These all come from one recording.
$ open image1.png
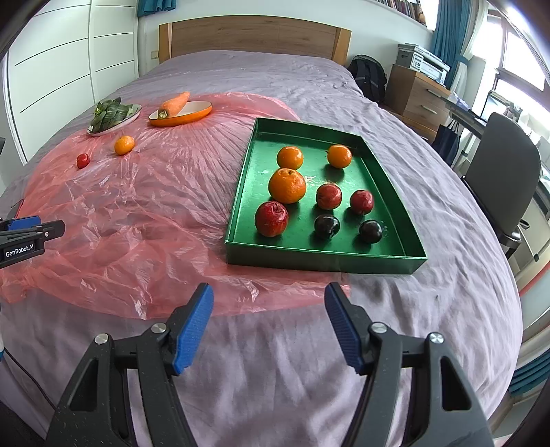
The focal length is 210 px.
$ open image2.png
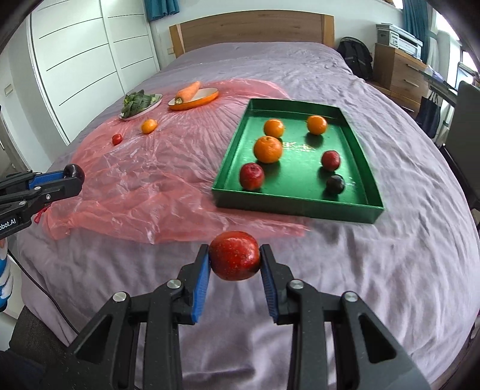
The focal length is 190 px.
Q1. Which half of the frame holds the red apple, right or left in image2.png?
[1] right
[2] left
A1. [1]

